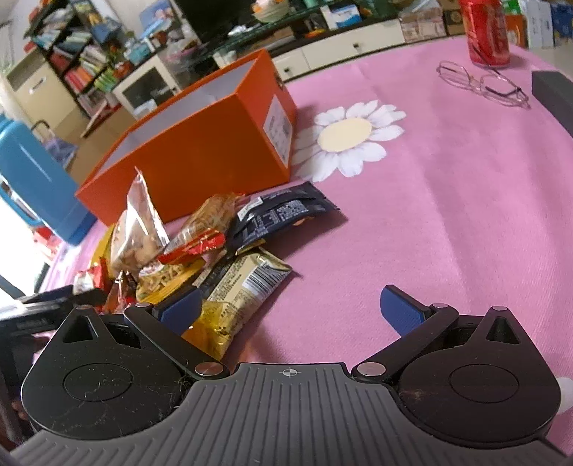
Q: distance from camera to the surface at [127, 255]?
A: Approximately 24.3 centimeters.
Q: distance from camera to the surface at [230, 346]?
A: Approximately 17.6 centimeters.
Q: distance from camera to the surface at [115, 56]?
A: Approximately 145.0 centimeters.
